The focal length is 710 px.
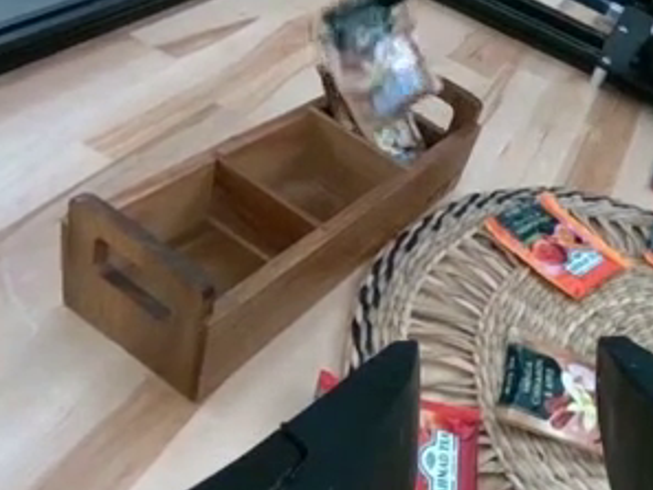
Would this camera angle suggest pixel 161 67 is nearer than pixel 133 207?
No

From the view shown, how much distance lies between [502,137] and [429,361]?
25.0 centimetres

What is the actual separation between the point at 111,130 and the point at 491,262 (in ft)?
0.759

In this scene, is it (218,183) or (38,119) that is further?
(38,119)

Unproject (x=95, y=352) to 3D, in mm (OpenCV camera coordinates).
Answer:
(-94, 45, 317)

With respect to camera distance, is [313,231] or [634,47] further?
[634,47]

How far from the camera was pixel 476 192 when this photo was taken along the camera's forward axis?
471 mm

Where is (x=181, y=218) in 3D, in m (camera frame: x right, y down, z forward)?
(-0.065, -0.012, 0.346)

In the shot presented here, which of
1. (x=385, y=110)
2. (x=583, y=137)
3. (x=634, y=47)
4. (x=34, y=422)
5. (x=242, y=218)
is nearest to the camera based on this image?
(x=34, y=422)

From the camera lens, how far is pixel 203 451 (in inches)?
11.46

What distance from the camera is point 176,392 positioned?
1.012 ft

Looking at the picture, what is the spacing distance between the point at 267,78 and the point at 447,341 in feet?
0.841

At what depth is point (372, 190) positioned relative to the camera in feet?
1.203

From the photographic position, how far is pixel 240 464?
70mm

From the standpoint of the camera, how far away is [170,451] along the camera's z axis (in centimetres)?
28.9

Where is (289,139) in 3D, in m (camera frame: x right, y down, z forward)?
(-0.018, -0.057, 0.397)

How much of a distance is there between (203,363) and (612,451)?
21.9 cm

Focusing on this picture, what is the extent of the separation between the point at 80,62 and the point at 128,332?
0.241m

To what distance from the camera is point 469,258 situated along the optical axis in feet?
1.339

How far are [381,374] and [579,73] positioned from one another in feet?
2.118

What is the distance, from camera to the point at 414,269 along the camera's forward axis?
39.1 cm

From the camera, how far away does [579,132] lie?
1.874 ft

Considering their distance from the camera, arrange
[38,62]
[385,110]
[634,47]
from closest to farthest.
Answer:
[385,110] < [38,62] < [634,47]
